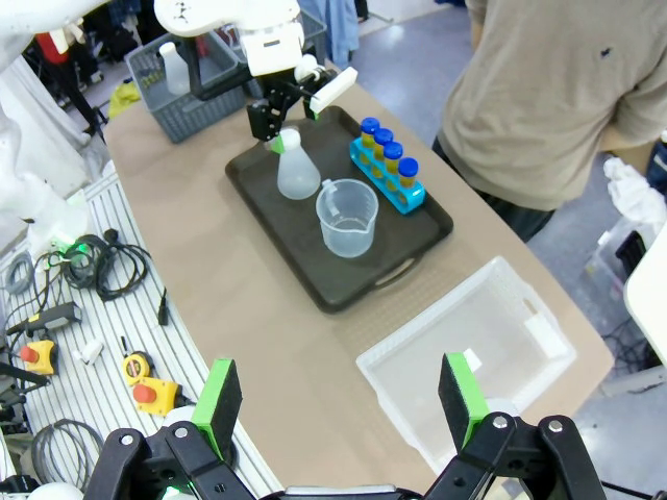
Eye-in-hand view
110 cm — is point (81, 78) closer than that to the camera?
no

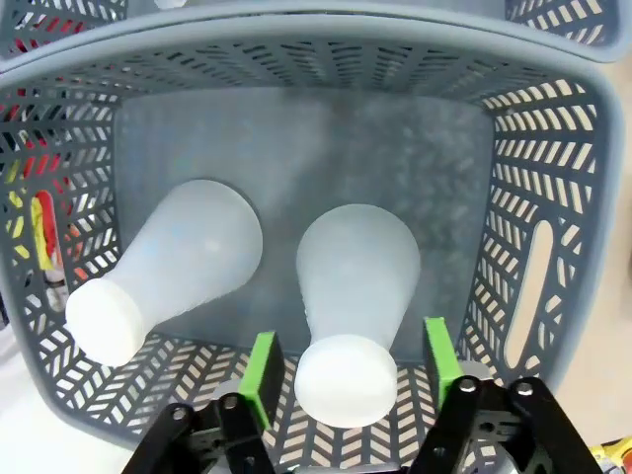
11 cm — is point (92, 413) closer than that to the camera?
no

